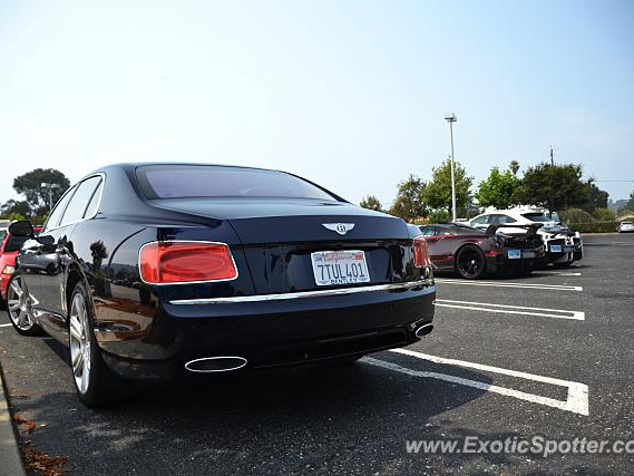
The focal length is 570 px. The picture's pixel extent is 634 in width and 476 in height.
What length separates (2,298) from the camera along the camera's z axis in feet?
26.9

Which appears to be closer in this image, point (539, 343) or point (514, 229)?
point (539, 343)

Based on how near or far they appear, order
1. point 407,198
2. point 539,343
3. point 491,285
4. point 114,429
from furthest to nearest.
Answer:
point 407,198 > point 491,285 > point 539,343 > point 114,429

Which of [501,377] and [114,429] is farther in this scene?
[501,377]

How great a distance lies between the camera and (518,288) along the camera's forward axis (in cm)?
923

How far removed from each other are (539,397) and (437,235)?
912 centimetres

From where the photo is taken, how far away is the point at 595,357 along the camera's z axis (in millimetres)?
4260

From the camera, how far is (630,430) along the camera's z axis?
2.73m

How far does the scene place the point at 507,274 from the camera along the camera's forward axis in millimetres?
12270

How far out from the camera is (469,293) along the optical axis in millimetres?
8674

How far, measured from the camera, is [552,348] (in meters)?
4.62

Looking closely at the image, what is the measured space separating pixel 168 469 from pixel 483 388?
1994mm

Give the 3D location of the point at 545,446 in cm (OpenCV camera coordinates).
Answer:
(105, 95, 259)

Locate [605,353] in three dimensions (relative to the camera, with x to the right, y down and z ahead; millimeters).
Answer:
(2221, 892, 4354)

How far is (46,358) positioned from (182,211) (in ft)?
9.11

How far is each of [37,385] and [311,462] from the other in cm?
247

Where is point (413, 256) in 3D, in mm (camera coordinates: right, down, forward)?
(579, 113, 3379)

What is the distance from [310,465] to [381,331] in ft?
2.77

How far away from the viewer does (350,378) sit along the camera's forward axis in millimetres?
3897

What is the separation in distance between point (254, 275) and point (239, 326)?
25 cm

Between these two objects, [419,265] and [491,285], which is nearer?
[419,265]

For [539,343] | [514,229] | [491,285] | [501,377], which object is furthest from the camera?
[514,229]

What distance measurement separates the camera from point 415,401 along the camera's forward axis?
3.31 meters
